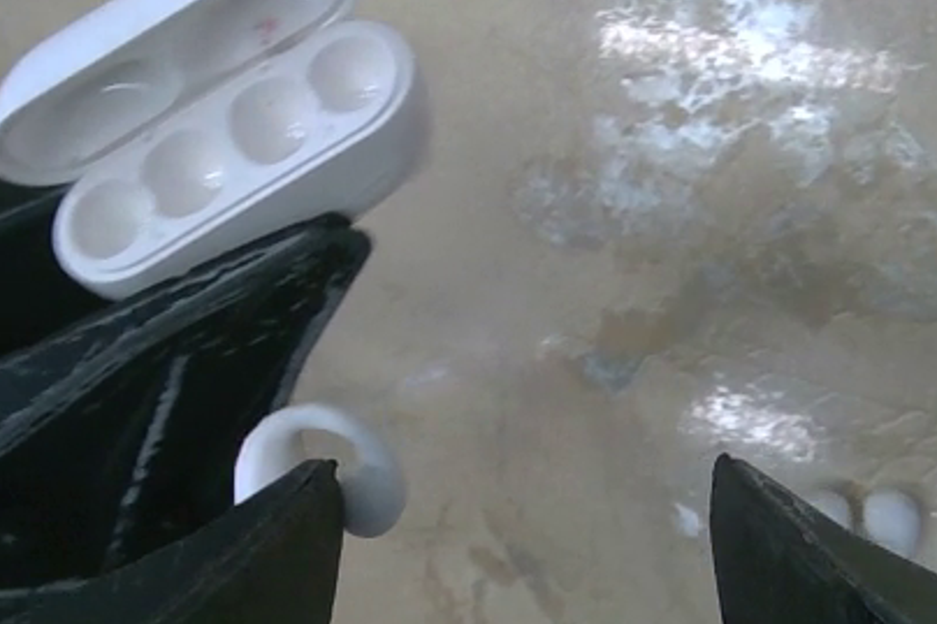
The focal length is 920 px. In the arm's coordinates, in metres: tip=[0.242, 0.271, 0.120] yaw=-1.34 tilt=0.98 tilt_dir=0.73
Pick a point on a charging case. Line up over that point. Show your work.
Charging case: pixel (216, 110)
Going straight down, the gripper lands at: (769, 418)
Offset right in the picture ≈ -0.043 m
Offset up in the picture ≈ 0.059 m
Picture right, in the arm's axes = (cos(yaw), sin(yaw)) = (cos(-1.34), sin(-1.34)) = (0.229, -0.973)
Picture up, in the arm's axes = (-sin(yaw), cos(yaw)) = (0.973, 0.229)
Move = offset right × picture right + offset up × picture up = -0.043 × (0.229, -0.973) + 0.059 × (0.973, 0.229) = (0.048, 0.055) m
New position = tip + move = (0.242, 0.271) + (0.048, 0.055) = (0.290, 0.326) m
Length of the move = √(0.048² + 0.055²) = 0.073 m
Already lined up (within 0.02 m)? 0.073 ≥ 0.02, so no
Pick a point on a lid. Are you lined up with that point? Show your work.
Lid: pixel (237, 1)
Going straight down, the gripper lands at: (769, 418)
Offset right in the picture ≈ -0.031 m
Offset up in the picture ≈ 0.074 m
Picture right, in the arm's axes = (cos(yaw), sin(yaw)) = (cos(-1.34), sin(-1.34)) = (0.229, -0.973)
Picture up, in the arm's axes = (-sin(yaw), cos(yaw)) = (0.973, 0.229)
Move = offset right × picture right + offset up × picture up = -0.031 × (0.229, -0.973) + 0.074 × (0.973, 0.229) = (0.065, 0.047) m
New position = tip + move = (0.242, 0.271) + (0.065, 0.047) = (0.307, 0.318) m
Length of the move = √(0.065² + 0.047²) = 0.080 m
Lined up (within 0.02 m)? 0.080 ≥ 0.02, so no
